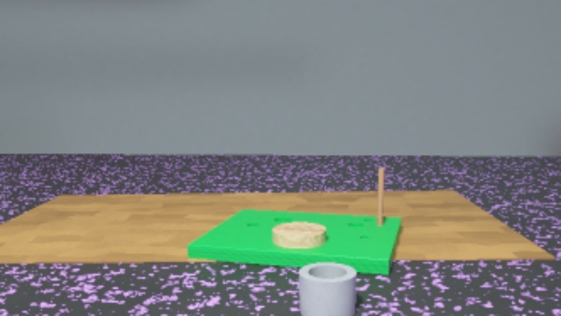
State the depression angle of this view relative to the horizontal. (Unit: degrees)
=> about 8°
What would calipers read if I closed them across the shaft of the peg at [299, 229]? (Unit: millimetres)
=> about 38 mm
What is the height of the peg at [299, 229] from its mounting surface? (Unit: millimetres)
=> about 8 mm
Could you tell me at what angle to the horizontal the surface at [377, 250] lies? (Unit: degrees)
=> about 1°
